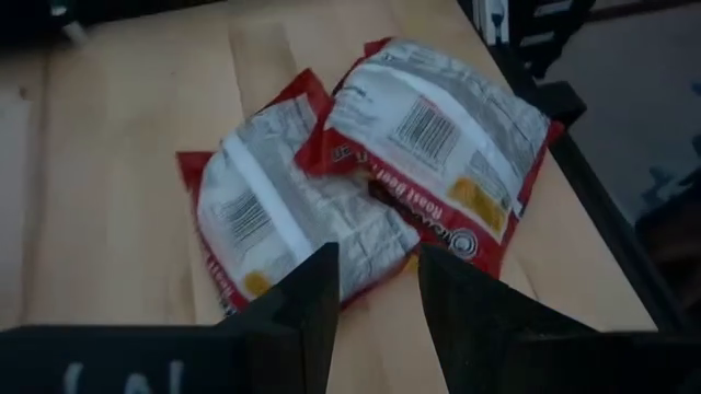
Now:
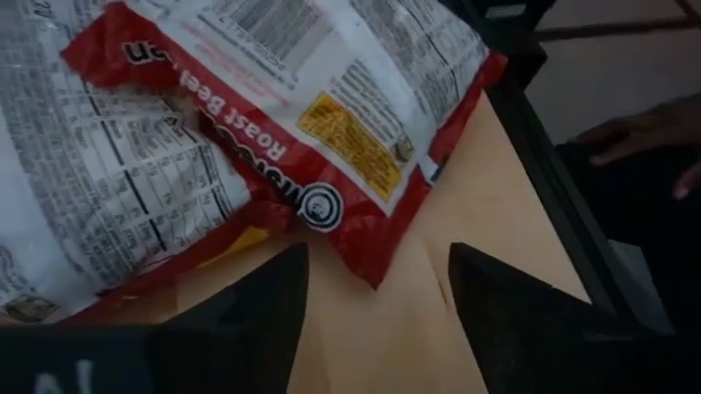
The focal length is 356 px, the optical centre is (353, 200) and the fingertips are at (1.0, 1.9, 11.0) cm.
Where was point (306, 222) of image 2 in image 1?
[454, 253]
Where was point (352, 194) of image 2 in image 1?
[480, 234]
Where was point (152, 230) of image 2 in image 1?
[369, 265]
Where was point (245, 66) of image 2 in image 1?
[415, 163]
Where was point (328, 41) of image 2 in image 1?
[460, 141]
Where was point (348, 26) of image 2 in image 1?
[470, 130]
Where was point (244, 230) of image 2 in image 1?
[410, 258]
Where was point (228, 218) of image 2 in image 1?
[406, 253]
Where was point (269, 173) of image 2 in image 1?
[433, 226]
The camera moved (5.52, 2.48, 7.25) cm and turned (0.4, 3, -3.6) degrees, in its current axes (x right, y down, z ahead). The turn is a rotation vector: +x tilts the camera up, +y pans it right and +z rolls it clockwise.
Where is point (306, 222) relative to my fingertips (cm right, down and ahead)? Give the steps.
In image 1: (454, 253)
Lens distortion: small
Corrected for the turn = (454, 253) rotated by (-0.4, -3, 3.6) degrees = (431, 260)
Parallax in x = 431 - 306 = 125 px
Pixels from centre = 431 - 353 = 78 px
Depth = (focal length · move right - pixels from centre · move ahead) / parallax = (356 · 5.52 - 78 · 7.25) / 125 = (1965.12 - 565.5) / 125 = 1399.62 / 125 = 11.2 cm
Right of the camera = (x - centre x) · depth / focal length = (306 - 353) · 11.2 / 356 = -1.5 cm
Down from the camera = (y - centre y) · depth / focal length = (222 - 200) · 11.2 / 356 = 0.7 cm
Offset = (right, down, depth) - fingertips = (-1.5, 0.7, 11.2) - (1.0, 1.9, 11.0) = (-2.5, -1.2, 0.2) cm
Between the fingers? maybe
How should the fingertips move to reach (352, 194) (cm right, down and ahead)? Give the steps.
In image 1: (480, 234)
Lens distortion: small
Corrected for the turn = (480, 234) rotated by (-0.4, -3, 3.6) degrees = (457, 243)
Parallax in x = 457 - 352 = 105 px
Pixels from centre = 457 - 353 = 104 px
Depth = (focal length · move right - pixels from centre · move ahead) / parallax = (356 · 5.52 - 104 · 7.25) / 105 = (1965.12 - 754) / 105 = 1211.12 / 105 = 11.5 cm
Right of the camera = (x - centre x) · depth / focal length = (352 - 353) · 11.5 / 356 = 0.0 cm
Down from the camera = (y - centre y) · depth / focal length = (194 - 200) · 11.5 / 356 = -0.2 cm
Offset = (right, down, depth) - fingertips = (0.0, -0.2, 11.5) - (1.0, 1.9, 11.0) = (-1.0, -2.1, 0.5) cm
Between the fingers? maybe
